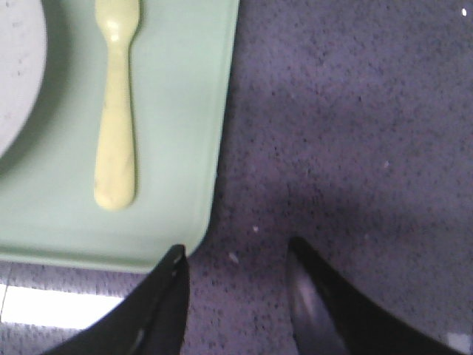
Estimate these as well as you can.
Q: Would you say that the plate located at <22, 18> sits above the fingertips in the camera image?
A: Yes.
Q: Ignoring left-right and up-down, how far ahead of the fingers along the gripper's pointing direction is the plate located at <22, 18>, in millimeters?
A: About 132 mm.
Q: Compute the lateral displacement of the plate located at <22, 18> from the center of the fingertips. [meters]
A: Left by 0.127 m.
